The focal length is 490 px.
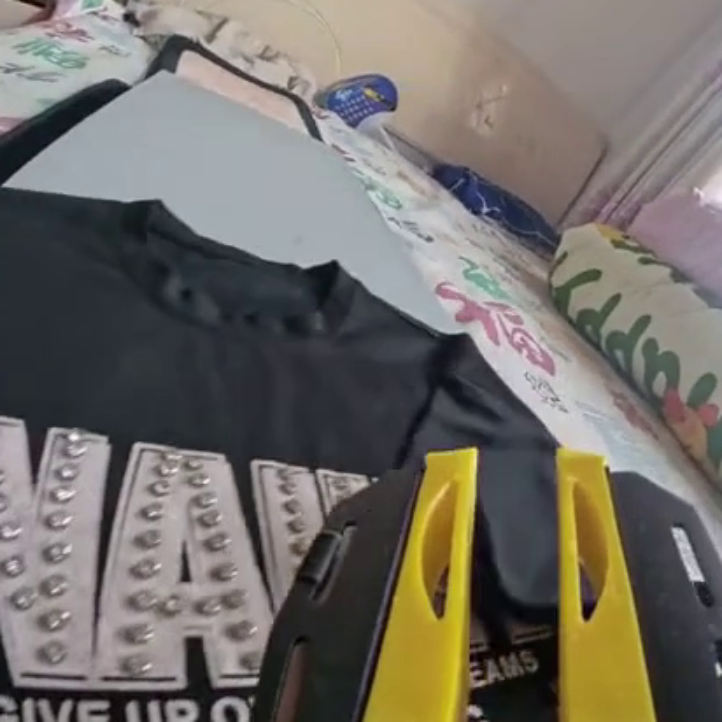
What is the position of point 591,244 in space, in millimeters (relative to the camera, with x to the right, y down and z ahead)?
(612, -341, 1252)

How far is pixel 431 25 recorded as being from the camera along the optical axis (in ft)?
6.014

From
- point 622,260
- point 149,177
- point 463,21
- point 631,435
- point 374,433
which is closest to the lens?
point 374,433

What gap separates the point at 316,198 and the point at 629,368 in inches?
29.83

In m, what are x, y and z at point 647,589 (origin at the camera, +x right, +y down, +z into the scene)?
(0.046, 0.038, 0.066)

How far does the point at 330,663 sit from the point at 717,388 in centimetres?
98.0

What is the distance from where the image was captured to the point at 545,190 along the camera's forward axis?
87.70 inches

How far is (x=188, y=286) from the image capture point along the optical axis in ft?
1.174

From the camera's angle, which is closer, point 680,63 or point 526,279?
point 526,279

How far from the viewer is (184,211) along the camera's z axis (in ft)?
1.546

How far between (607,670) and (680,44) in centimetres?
284.4

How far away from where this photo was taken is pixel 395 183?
127.8 cm

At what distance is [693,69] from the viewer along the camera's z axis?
176.2cm

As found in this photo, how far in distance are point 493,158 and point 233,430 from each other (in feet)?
7.194

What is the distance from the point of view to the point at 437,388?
0.413 meters

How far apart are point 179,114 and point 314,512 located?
76.2 centimetres

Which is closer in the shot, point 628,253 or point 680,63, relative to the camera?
point 628,253

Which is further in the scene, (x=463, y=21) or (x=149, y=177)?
(x=463, y=21)

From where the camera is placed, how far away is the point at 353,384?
36.5cm

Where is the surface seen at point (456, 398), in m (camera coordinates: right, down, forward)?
(0.079, 0.031, 0.408)

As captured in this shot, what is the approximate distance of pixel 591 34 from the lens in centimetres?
186.5

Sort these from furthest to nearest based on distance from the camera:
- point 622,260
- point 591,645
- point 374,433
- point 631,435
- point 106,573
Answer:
point 622,260, point 631,435, point 374,433, point 106,573, point 591,645

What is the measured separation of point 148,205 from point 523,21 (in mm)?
2143
